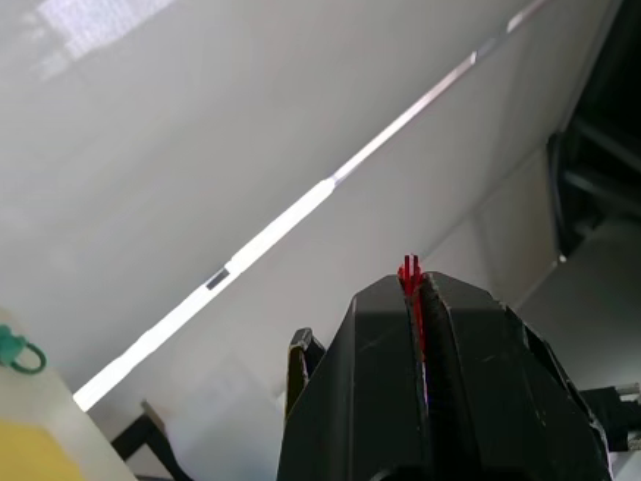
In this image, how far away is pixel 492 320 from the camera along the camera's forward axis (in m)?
0.073

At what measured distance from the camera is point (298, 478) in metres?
0.060

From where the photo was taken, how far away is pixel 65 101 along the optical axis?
32.98 inches

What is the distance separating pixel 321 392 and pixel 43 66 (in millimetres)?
844

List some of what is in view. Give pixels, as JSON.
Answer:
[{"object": "red fuse", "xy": [411, 270]}]

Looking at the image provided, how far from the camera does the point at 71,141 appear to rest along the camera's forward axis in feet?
2.888

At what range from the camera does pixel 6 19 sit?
2.367ft

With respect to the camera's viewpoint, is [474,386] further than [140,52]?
No

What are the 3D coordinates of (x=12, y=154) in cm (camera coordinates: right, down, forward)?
(-42.9, -12.0, 83.1)

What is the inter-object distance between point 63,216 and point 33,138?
0.156 meters

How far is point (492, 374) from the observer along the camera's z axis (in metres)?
0.064

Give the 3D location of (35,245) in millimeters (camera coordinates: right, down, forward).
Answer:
(-453, 8, 949)

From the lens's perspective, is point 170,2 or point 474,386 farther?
point 170,2

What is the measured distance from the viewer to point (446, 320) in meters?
0.074

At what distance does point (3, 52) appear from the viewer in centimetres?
74.2

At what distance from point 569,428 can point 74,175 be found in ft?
3.146

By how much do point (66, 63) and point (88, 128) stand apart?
109 millimetres
